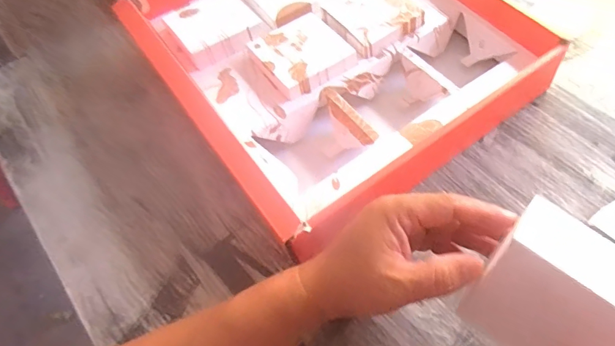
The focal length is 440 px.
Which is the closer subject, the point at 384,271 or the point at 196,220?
the point at 384,271

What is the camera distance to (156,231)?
44.7cm

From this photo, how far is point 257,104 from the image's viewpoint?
1.496 feet

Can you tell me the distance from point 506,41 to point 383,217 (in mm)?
298

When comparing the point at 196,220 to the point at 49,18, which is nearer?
the point at 196,220

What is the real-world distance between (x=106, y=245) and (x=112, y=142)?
0.467 feet

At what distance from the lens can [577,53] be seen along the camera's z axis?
47.8cm

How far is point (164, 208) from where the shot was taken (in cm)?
46.1

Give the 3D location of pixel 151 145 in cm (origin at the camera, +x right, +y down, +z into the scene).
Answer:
(-16.9, -3.2, 51.6)

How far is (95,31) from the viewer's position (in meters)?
0.646

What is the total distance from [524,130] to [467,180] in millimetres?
88

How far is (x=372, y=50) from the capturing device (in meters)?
0.468

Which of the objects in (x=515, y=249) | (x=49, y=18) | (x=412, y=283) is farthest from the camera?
(x=49, y=18)

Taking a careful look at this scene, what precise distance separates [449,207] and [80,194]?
0.391 m

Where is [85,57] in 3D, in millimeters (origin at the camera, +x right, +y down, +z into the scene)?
(-289, -155, 623)

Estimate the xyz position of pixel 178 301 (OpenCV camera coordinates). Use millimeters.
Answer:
(-107, 109, 405)

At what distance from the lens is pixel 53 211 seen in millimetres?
489

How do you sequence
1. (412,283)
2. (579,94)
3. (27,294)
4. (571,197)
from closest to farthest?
(412,283) < (571,197) < (579,94) < (27,294)

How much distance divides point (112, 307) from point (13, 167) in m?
0.215

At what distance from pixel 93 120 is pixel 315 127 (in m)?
0.289

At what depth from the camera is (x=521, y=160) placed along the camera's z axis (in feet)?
1.365

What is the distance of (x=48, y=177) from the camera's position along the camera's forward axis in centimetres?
51.4

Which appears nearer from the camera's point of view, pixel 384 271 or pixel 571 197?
pixel 384 271
